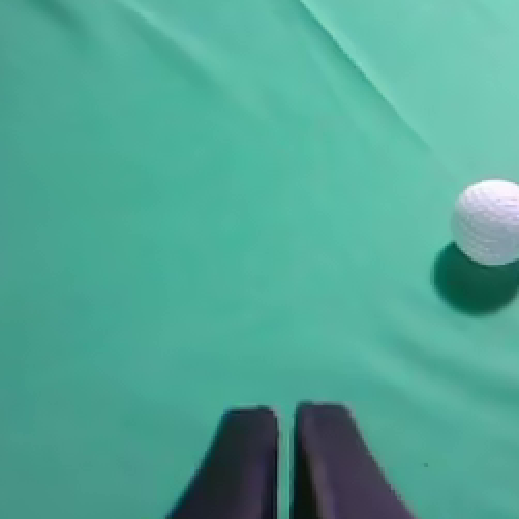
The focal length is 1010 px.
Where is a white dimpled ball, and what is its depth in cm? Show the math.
Pixel: (495, 220)
Endpoints: (496, 180), (496, 265)
Size in the image = 265 - 180 = 85 px
True size ≈ 3.9 cm
Distance from the camera = focal length × true size / size in the image = 1010 × 3.9 / 85 = 46.3 cm
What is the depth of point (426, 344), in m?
0.449
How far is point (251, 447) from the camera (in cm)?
10.4
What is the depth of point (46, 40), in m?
0.613
